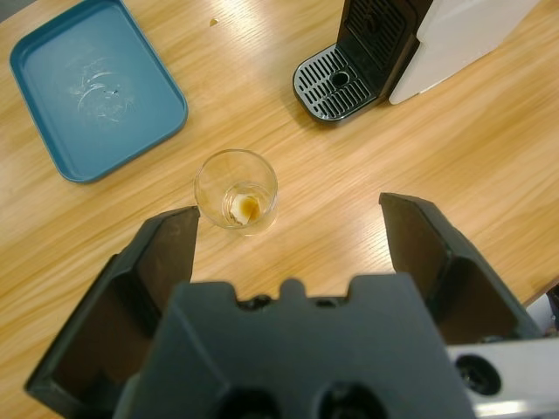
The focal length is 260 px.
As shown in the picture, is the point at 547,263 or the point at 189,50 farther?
the point at 189,50

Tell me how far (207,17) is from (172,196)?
242 millimetres

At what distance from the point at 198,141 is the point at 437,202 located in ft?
0.95

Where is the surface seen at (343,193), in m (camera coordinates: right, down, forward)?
(0.068, -0.039, 0.302)

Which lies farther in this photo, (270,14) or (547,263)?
(270,14)

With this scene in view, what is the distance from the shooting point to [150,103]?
1.042ft

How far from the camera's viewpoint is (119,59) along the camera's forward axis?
327 millimetres

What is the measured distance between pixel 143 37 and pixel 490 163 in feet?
1.48

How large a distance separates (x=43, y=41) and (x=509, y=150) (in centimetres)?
61.7

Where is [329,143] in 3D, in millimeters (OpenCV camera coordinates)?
(53, -99, 310)

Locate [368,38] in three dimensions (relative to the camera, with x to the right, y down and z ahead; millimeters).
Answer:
(82, -186, 255)

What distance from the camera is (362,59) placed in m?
0.28

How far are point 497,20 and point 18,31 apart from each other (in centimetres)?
59.7

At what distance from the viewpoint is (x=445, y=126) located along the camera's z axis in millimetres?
312

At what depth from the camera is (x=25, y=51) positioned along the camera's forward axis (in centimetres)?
32.8

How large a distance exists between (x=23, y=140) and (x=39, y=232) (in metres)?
0.12

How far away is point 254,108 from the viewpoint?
12.49 inches

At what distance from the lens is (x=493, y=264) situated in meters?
0.29

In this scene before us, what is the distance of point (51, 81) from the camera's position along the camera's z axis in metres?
0.32

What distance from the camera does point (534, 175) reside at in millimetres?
302

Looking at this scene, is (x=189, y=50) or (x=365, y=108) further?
(x=189, y=50)
